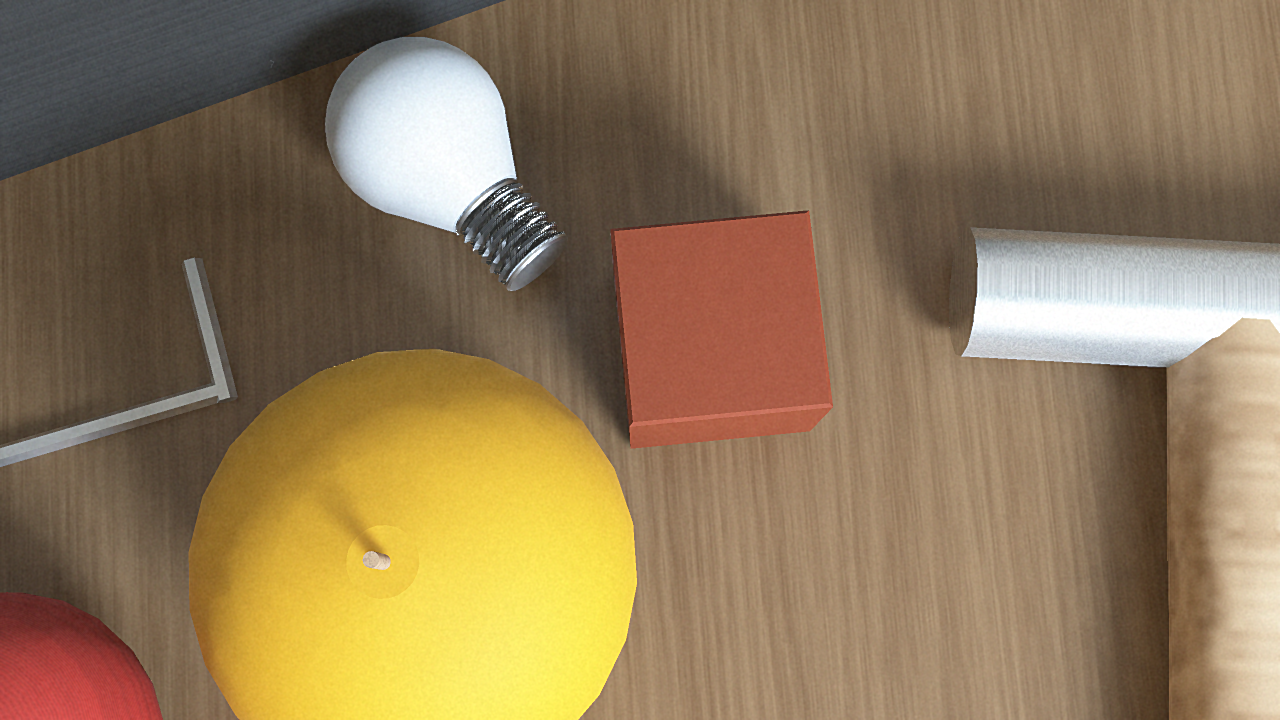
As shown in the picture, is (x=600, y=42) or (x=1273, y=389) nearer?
(x=1273, y=389)

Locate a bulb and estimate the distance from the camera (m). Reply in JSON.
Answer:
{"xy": [438, 152], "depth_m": 0.281}

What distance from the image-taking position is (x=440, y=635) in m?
0.227

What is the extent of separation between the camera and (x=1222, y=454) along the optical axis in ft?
0.920

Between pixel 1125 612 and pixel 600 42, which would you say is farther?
pixel 600 42

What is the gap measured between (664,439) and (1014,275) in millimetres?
77

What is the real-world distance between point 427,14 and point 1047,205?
5.57 inches

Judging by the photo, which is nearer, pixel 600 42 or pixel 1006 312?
pixel 1006 312

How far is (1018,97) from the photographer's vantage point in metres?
0.318

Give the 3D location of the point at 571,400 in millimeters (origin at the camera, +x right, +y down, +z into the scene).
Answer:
(-15, 9, 306)

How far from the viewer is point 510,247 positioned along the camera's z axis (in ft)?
0.943

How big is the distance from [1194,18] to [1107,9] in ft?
0.064

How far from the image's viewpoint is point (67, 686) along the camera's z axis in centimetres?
25.1

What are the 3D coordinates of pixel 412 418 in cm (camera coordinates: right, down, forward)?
(-3.7, 1.0, 23.7)

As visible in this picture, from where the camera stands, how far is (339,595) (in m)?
0.226

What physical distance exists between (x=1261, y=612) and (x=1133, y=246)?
7.5 cm

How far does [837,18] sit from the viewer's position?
321 millimetres

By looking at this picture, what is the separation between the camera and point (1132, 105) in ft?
1.042
